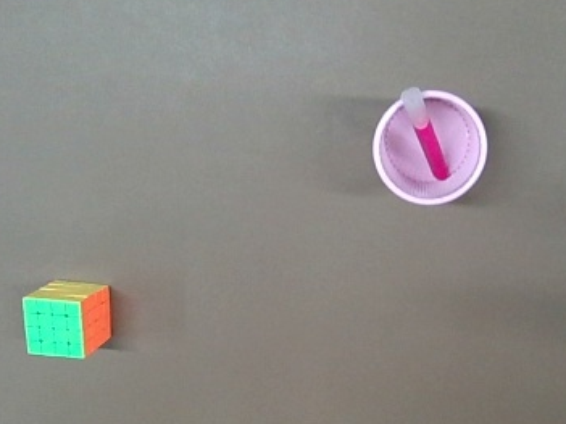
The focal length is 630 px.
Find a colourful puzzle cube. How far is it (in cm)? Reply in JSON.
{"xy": [68, 316], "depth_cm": 59.9}
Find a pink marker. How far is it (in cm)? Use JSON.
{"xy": [412, 97], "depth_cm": 47.6}
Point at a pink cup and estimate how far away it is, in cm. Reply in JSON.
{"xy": [412, 162], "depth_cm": 59.0}
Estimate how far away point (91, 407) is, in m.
0.691
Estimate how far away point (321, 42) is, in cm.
57.3
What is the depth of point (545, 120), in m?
0.574
